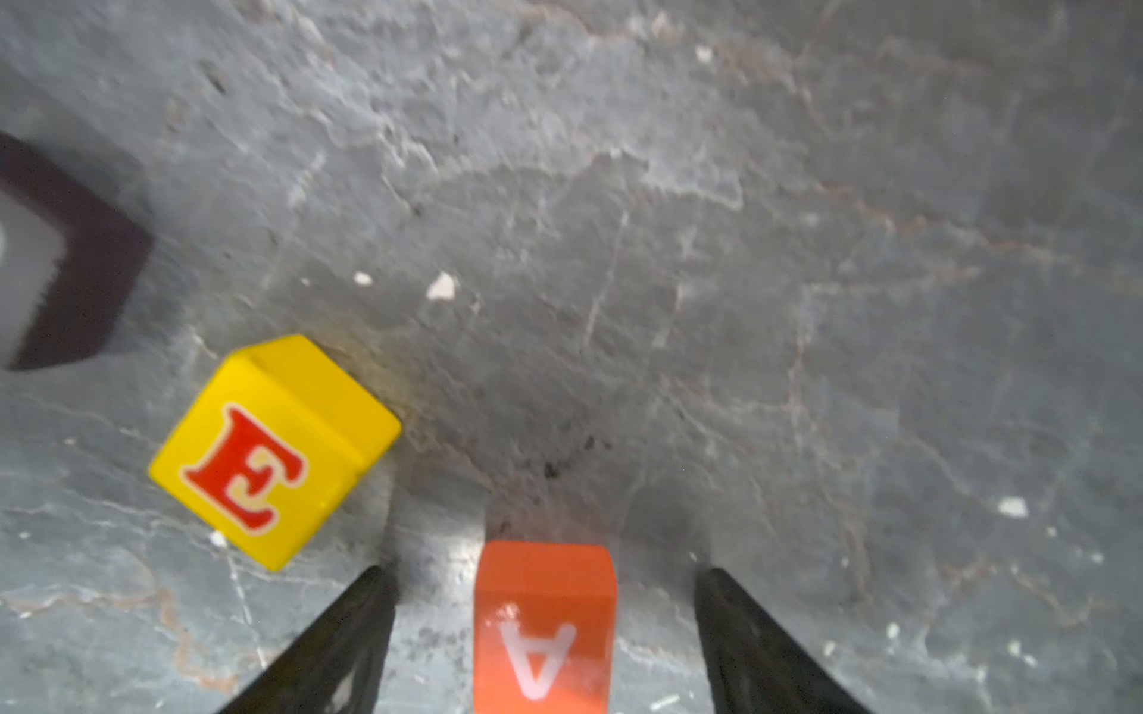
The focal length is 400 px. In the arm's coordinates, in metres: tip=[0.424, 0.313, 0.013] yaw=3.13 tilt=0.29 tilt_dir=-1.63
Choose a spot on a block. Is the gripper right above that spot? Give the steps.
Block: at (545, 637)
Where the gripper would land: (553, 585)
Gap right in the image ≈ -0.001 m
Gap up in the image ≈ 0.004 m
Image right, in the arm's axes = (cos(yaw), sin(yaw)) = (cos(3.13), sin(3.13)) = (-1.000, 0.012)
Image up, in the arm's axes = (-sin(yaw), cos(yaw)) = (-0.012, -1.000)
Move = gap right × image right + gap up × image up = -0.001 × (-1.000, 0.012) + 0.004 × (-0.012, -1.000) = (0.001, -0.004) m
Target = tip + move = (0.424, 0.313) + (0.001, -0.004) = (0.425, 0.309) m
Distance to move = √(0.001² + (-0.004)²) = 0.004 m
Lined up (within 0.02 m)? 0.004 < 0.02, so yes
